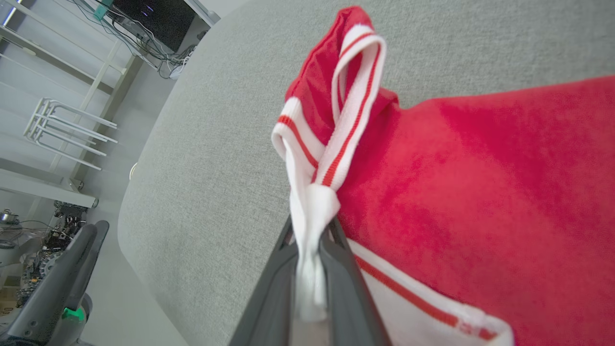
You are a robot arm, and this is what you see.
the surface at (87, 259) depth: 6.6 inches.
